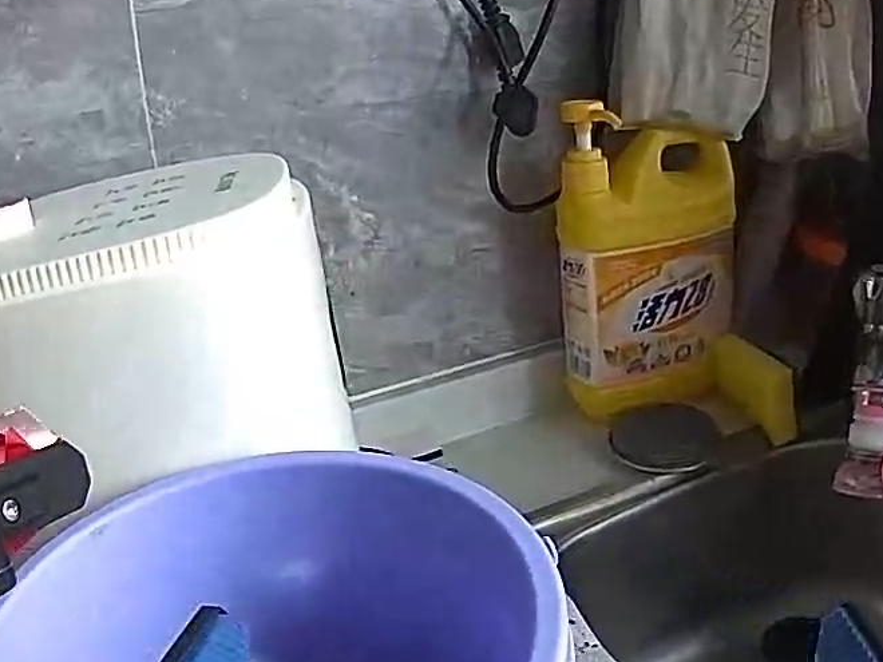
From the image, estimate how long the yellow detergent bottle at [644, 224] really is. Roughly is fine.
Roughly 8 inches at its longest.
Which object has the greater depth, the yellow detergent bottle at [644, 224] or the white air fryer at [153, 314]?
It would be the yellow detergent bottle.
